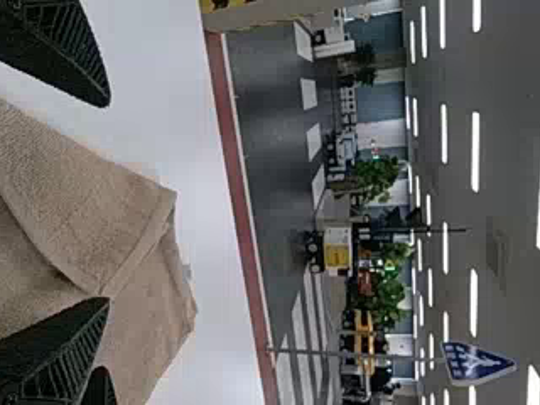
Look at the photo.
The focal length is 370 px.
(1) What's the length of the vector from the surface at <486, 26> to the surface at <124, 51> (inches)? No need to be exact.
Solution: approx. 239 in
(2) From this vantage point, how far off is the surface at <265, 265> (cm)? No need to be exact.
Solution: approx. 368 cm
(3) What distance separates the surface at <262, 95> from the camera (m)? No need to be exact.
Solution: approx. 3.96 m
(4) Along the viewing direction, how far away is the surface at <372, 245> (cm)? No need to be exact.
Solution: approx. 1235 cm
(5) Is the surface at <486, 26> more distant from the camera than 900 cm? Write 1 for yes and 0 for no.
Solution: 0
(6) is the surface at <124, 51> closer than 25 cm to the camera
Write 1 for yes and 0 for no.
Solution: 0
